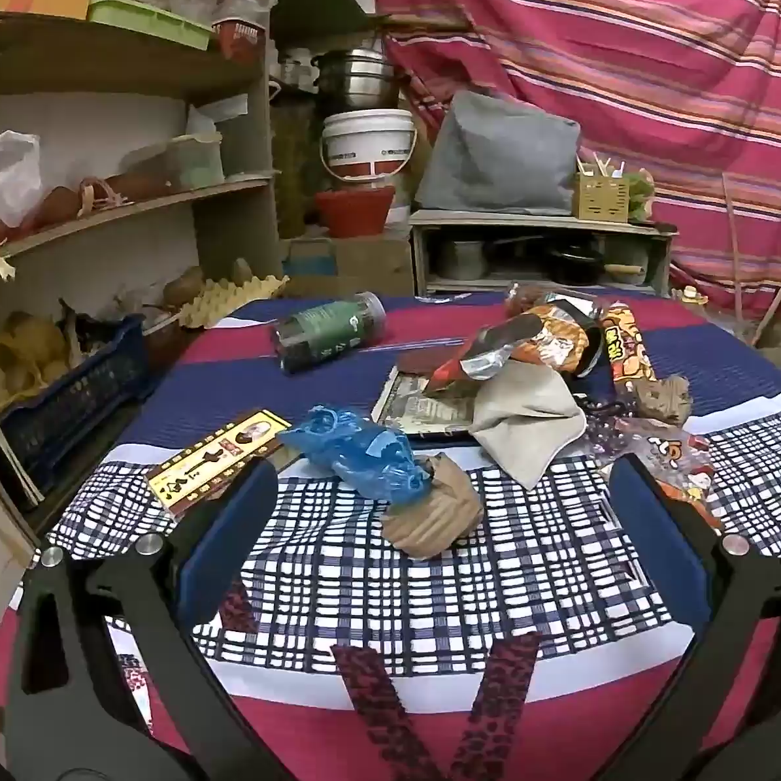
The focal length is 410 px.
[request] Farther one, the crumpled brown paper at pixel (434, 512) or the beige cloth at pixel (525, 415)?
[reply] the beige cloth
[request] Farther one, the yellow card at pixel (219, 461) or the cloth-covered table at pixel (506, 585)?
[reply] the yellow card
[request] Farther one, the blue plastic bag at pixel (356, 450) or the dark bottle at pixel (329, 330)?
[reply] the dark bottle
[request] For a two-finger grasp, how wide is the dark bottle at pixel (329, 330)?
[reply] roughly 6 centimetres
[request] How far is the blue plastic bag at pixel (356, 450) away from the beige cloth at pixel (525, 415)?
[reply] roughly 13 centimetres
